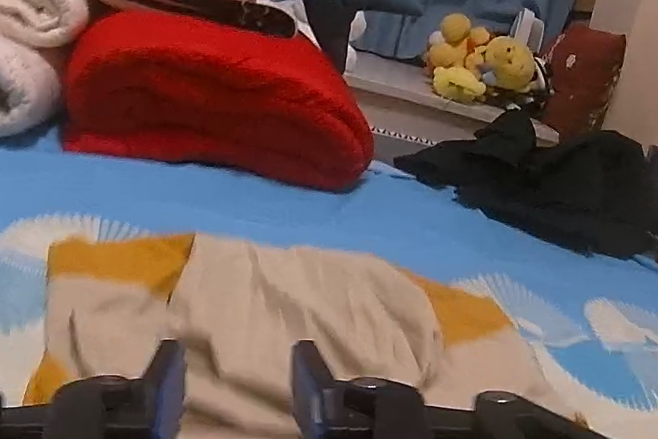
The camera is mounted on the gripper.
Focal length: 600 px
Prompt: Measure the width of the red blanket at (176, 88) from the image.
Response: 9.8 in

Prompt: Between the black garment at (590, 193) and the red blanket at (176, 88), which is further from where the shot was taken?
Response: The black garment

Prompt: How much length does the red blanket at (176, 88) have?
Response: 21.8 in

